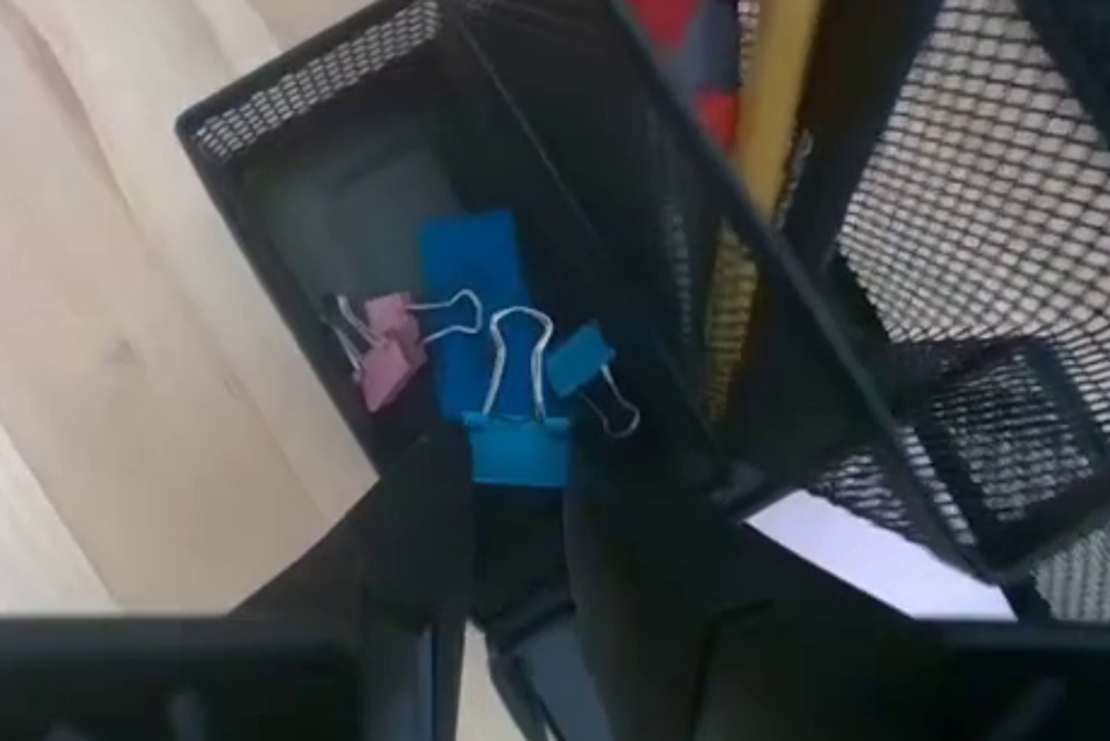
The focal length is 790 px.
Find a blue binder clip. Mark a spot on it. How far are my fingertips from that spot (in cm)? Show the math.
Where the fingertips would meet: at (527, 473), depth ≈ 10.9 cm
Blue binder clip: at (582, 358), depth ≈ 16.1 cm
Forward = object depth − fingertip depth = 16.1 − 10.9 = 5.2 cm
Right of the fingertips ≈ 1.6 cm
Down from the fingertips ≈ -1.5 cm
Total distance = √(forward² + right² + down²) = √(5.2² + 1.6² + (-1.5)²) = 5.6 cm
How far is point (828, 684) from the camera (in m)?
0.04
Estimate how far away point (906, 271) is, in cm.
17.1
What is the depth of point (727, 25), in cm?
9.9
